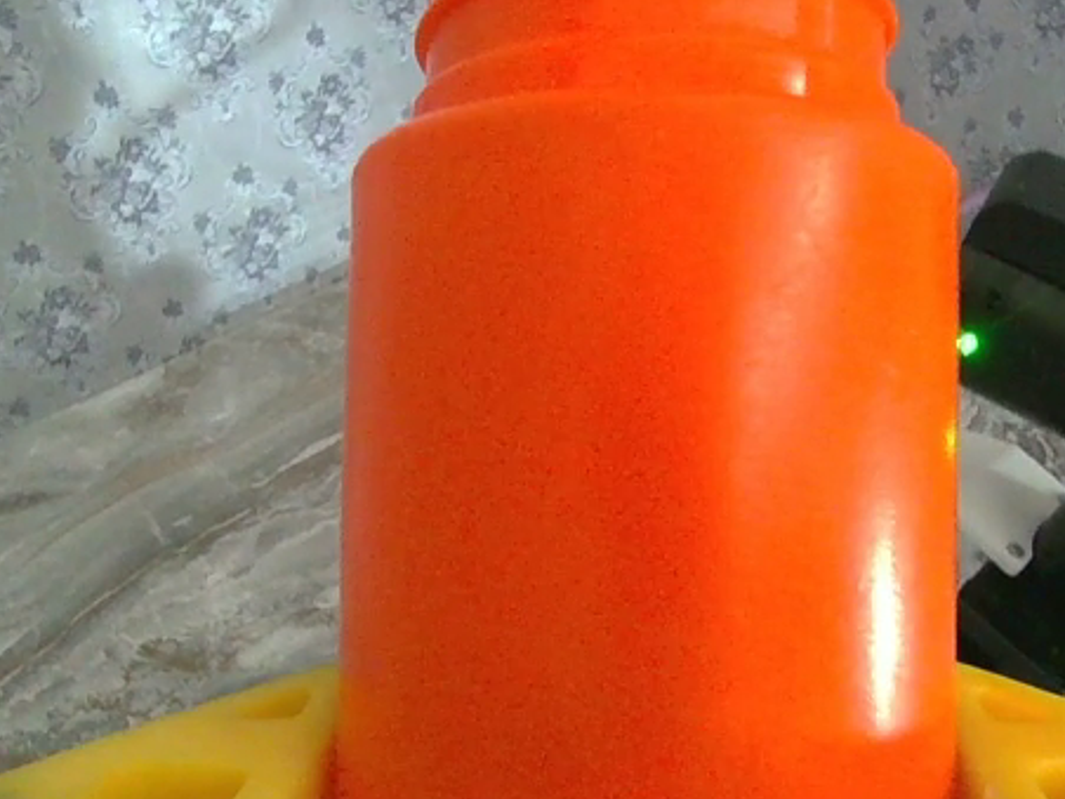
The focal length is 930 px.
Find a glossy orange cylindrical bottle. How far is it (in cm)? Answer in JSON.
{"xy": [646, 644], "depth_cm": 5.8}
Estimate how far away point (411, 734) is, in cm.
6.2
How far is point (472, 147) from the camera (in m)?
0.061
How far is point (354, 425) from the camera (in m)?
0.070
